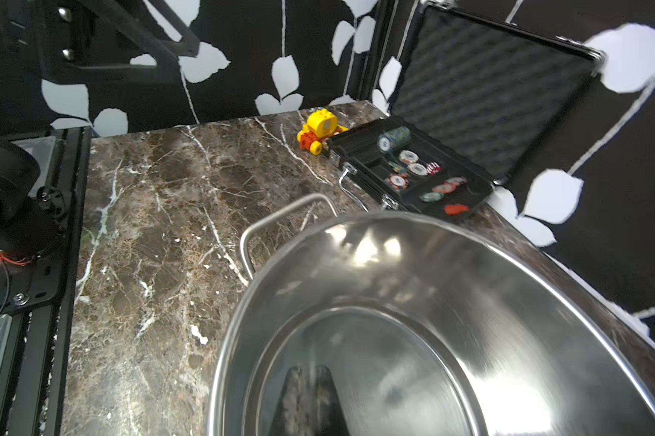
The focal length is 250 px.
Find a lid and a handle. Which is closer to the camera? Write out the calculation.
Lid: pixel (493, 79), depth ≈ 44.3 cm
Handle: pixel (350, 170), depth ≈ 49.3 cm
Comparison: 44.3 < 49.3
Closer: lid
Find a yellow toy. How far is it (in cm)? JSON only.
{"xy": [322, 126], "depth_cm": 53.6}
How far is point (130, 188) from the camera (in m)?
0.454
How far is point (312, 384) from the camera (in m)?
0.288
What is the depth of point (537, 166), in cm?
45.3
